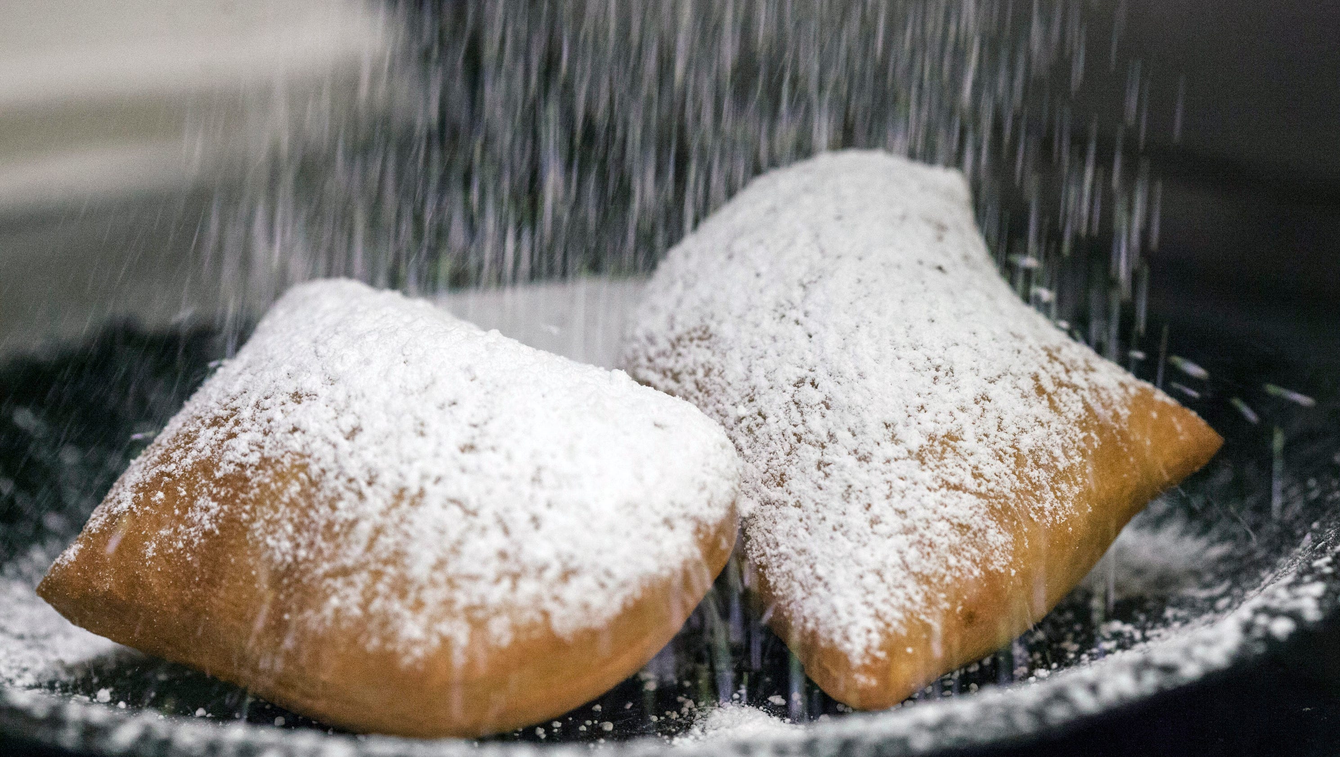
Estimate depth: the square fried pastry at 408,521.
6.9 inches

